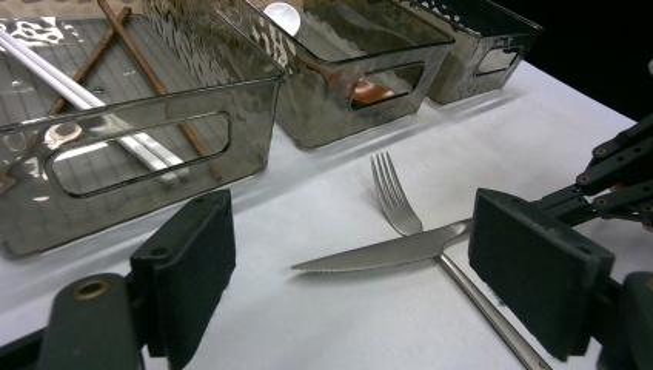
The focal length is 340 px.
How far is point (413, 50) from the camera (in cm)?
25.6
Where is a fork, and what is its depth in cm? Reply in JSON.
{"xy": [402, 218], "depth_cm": 23.4}
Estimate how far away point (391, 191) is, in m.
0.250
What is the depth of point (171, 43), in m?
0.309
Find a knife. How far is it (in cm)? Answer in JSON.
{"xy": [418, 247], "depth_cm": 22.0}
